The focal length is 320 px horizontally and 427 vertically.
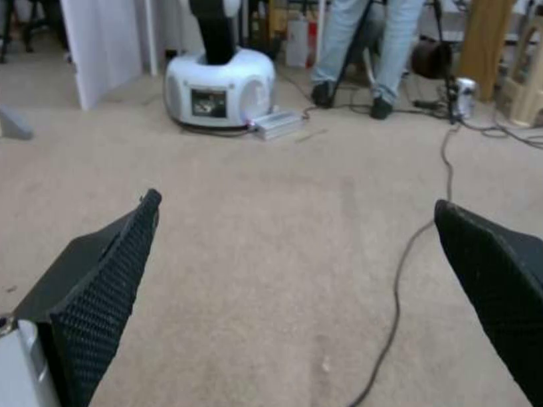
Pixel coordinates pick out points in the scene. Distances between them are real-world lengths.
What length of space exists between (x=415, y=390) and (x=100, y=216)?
3.008ft

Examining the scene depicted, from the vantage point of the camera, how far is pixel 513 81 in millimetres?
1746

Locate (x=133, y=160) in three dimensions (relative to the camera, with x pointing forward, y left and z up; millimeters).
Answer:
(1279, 539, 125)

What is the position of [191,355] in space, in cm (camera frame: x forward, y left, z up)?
(64.9, 16.0, -23.1)

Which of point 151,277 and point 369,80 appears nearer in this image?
point 151,277

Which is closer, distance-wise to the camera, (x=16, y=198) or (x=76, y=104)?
(x=16, y=198)

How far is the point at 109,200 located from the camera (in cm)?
106.8

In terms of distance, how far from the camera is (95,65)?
1776 millimetres

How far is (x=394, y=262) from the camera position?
0.874 metres

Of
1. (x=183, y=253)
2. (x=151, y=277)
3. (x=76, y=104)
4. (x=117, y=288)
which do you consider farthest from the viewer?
(x=76, y=104)

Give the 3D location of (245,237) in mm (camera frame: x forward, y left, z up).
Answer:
(939, 74, -75)

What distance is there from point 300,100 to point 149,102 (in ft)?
2.774

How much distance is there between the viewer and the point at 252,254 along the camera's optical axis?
884mm

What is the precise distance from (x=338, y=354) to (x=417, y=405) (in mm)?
156

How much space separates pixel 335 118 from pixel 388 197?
654 millimetres

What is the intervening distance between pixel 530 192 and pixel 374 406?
103.1cm

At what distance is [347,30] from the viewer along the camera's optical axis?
1.655 m

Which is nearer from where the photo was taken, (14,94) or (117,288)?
(117,288)

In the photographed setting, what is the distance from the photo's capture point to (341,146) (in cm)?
144.2

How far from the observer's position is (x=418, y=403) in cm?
58.1

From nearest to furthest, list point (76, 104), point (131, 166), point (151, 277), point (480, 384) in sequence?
point (480, 384), point (151, 277), point (131, 166), point (76, 104)

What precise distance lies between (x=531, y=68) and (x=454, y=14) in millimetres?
946

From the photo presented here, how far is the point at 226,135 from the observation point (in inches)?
59.16
